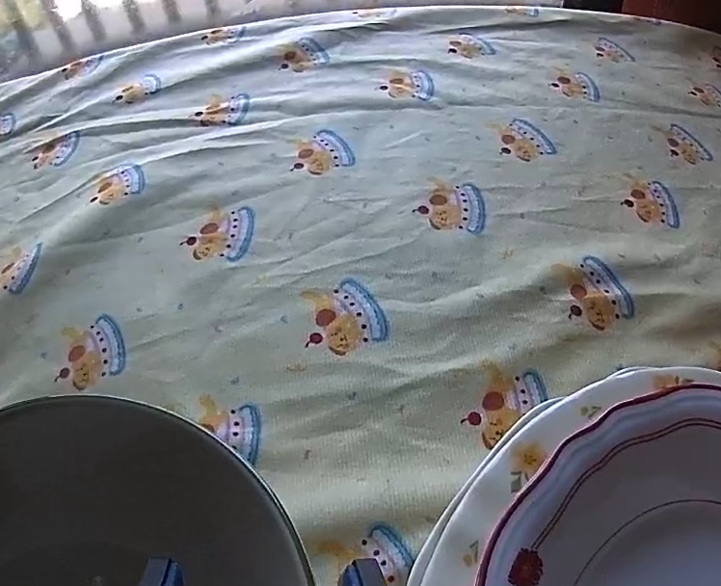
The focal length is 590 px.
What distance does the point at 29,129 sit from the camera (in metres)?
0.38

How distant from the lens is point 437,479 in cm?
21.0

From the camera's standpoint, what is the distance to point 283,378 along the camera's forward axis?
0.24m

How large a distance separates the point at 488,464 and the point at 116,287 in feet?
0.65

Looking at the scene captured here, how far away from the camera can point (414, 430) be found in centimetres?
22.6

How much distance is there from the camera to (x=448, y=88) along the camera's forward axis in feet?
1.21

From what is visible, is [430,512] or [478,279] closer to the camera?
[430,512]

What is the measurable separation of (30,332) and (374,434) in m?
0.18

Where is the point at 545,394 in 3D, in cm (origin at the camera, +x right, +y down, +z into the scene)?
(7.7, 3.9, 23.6)

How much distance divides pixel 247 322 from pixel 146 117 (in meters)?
0.20

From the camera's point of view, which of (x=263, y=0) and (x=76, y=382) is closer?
(x=76, y=382)

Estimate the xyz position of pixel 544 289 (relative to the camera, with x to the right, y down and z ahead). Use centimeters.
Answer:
(8.4, -0.4, 26.6)

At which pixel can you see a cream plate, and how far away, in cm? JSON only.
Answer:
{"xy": [506, 471], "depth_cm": 17.4}

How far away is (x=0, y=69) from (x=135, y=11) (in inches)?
7.57

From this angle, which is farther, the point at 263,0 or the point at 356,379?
the point at 263,0

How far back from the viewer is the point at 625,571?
0.16 meters

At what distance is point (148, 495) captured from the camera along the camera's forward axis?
13.8 cm

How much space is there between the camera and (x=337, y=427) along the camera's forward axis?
0.23 m
